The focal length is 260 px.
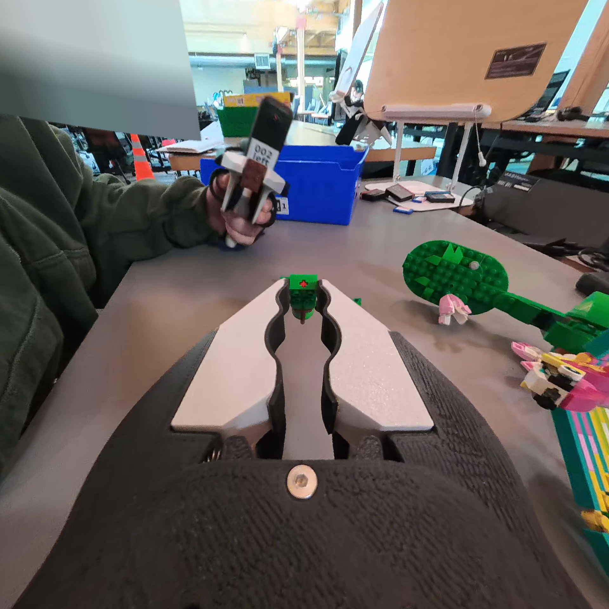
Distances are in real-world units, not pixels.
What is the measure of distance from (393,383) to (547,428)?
18.0 centimetres

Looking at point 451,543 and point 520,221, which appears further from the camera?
point 520,221

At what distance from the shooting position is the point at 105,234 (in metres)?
0.338

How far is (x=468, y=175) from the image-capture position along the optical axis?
1.942 m

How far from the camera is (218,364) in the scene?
82 millimetres

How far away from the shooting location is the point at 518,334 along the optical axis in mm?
243

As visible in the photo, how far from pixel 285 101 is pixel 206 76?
556.1cm

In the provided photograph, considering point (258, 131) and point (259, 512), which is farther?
point (258, 131)

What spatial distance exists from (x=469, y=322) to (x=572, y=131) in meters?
1.830

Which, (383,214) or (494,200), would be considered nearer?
(383,214)

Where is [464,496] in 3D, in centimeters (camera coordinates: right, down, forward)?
(3.1, 3.7, 5.0)

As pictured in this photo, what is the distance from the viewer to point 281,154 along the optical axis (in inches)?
23.74

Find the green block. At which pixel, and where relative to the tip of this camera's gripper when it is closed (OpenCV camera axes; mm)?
(302, 290), offset (-1, 5, -8)

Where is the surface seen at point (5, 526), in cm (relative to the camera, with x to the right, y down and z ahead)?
(-15.7, 11.7, 13.4)

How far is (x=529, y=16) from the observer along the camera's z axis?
15.56 inches

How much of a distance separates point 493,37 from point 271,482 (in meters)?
0.691

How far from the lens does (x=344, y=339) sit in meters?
0.091

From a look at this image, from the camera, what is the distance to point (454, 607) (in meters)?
0.037
